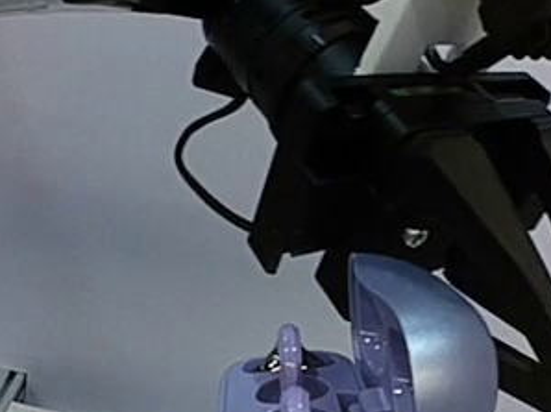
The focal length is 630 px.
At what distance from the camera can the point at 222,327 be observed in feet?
2.310

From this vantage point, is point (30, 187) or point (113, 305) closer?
point (30, 187)

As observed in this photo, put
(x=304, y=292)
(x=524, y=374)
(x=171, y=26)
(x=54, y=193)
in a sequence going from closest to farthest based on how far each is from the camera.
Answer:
(x=524, y=374) < (x=171, y=26) < (x=54, y=193) < (x=304, y=292)

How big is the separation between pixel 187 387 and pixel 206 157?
10.83 inches

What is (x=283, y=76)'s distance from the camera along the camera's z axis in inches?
8.10

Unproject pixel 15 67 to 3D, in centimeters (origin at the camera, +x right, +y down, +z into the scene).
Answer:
(-27.2, -14.4, 61.1)

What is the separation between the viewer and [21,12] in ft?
1.015

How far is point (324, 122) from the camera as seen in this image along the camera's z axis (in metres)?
0.157

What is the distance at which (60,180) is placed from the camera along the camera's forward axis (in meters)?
0.647

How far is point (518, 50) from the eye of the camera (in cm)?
15.3

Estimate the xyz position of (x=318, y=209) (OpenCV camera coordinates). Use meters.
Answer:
(0.012, 0.001, 0.173)

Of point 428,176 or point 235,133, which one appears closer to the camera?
point 428,176

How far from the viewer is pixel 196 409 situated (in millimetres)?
731

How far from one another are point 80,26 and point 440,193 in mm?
542

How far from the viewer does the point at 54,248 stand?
667 mm

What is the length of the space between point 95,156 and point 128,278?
140mm

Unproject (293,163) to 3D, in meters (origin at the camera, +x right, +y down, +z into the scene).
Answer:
(0.005, -0.011, 0.169)

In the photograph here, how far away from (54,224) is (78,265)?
0.052 meters

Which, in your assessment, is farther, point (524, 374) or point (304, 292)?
point (304, 292)

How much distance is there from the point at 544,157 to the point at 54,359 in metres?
0.663

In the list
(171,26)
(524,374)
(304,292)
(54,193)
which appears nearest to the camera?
(524,374)

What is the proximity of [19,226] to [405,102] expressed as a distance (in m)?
0.590

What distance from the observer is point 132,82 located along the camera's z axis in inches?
24.56
